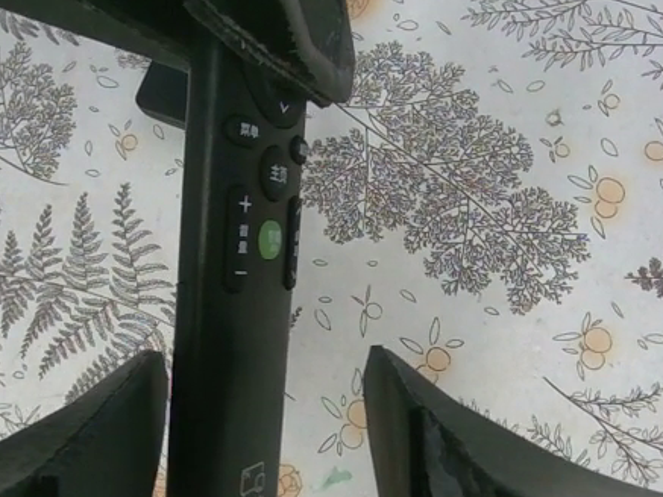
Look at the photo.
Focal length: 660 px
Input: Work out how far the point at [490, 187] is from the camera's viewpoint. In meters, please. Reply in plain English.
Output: The scene depth at the point at [490, 187] is 0.277 meters.
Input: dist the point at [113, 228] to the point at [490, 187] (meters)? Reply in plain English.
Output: Measured point to point, the point at [113, 228] and the point at [490, 187] are 0.162 meters apart.
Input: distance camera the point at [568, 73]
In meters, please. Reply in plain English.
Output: The camera sees the point at [568, 73] at a depth of 0.285 meters.
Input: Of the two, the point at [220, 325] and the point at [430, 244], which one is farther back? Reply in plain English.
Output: Of the point at [220, 325] and the point at [430, 244], the camera is farther from the point at [430, 244].
